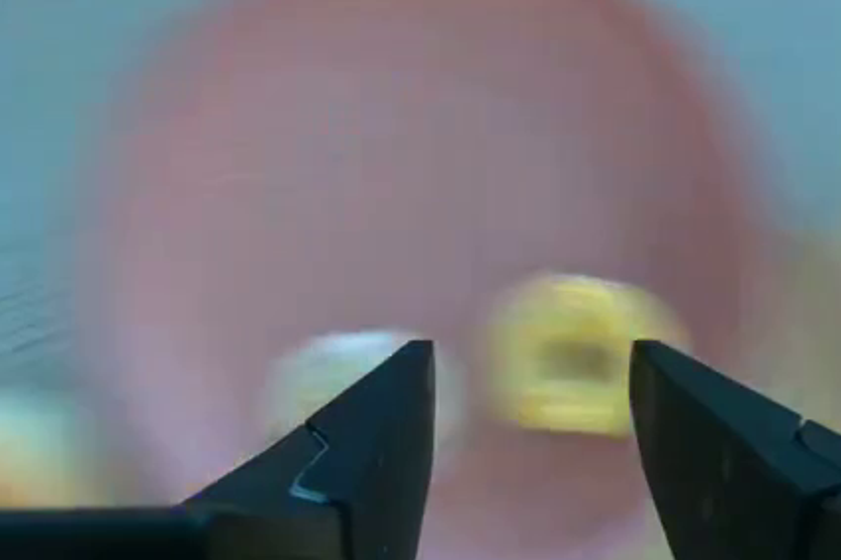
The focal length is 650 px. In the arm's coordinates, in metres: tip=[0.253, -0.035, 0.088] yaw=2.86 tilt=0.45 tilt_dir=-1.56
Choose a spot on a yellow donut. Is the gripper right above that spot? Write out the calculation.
Yellow donut: pixel (566, 353)
Spot straight below the gripper: (558, 352)
Gap right in the image ~ 0.002 m
Gap up in the image ~ 0.000 m
Image right, in the arm's axes = (cos(yaw), sin(yaw)) = (cos(2.86), sin(2.86)) = (-0.961, 0.278)
Image up, in the arm's axes = (-sin(yaw), cos(yaw)) = (-0.278, -0.961)
Move = gap right * image right + gap up * image up = 0.002 * (-0.961, 0.278) + 0.000 * (-0.278, -0.961) = (-0.002, 0.001) m
Target = tip + move = (0.253, -0.035) + (-0.002, 0.001) = (0.251, -0.034) m
Length of the move = sqrt((-0.002)**2 + 0.001**2) = 0.002 m
Lined up (within 0.02 m)? 0.002 < 0.02, so yes
